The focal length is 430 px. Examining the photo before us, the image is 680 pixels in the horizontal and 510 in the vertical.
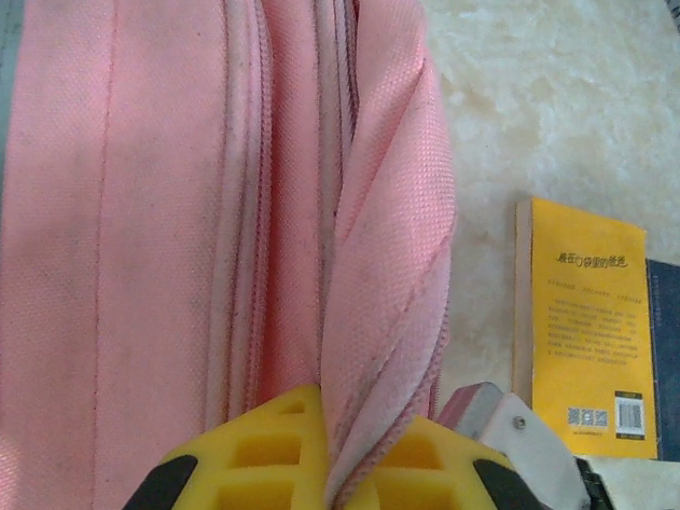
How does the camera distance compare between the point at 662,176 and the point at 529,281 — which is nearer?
the point at 529,281

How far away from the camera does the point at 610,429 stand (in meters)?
0.352

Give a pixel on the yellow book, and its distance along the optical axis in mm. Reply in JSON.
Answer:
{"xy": [581, 319], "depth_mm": 364}

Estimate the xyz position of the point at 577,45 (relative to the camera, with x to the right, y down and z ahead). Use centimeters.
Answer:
(25.6, -22.5, 45.9)

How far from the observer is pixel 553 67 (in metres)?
0.440

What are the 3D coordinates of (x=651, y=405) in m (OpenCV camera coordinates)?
(0.275, 0.133, 0.375)

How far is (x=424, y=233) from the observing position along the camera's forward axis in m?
0.065

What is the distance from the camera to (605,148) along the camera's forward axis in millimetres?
441

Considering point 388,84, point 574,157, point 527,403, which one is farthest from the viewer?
point 574,157

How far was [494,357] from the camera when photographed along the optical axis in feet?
1.138

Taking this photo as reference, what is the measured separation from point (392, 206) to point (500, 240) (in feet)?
1.088

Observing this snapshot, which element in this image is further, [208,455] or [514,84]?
[514,84]

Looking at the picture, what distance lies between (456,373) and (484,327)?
0.047 meters

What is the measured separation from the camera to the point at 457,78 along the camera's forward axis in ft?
1.291

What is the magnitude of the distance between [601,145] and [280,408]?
0.480 meters

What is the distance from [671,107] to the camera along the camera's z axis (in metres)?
0.493

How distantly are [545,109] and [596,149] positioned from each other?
70mm

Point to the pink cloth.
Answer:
[155,211]

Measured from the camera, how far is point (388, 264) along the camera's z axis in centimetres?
6.4
